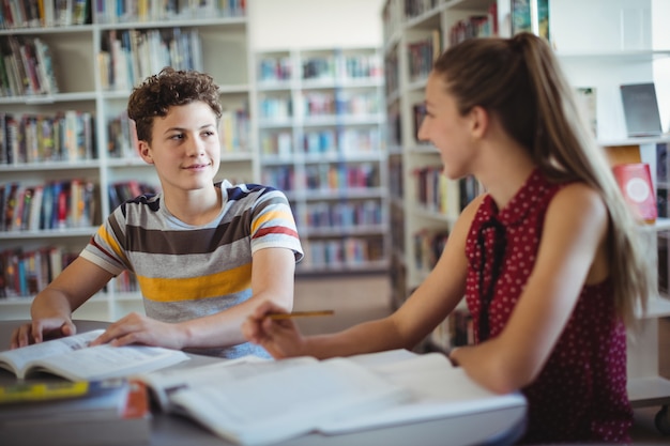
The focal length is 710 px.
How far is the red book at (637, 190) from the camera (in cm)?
245.7
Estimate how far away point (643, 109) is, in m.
2.549
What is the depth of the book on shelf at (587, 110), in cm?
255.7
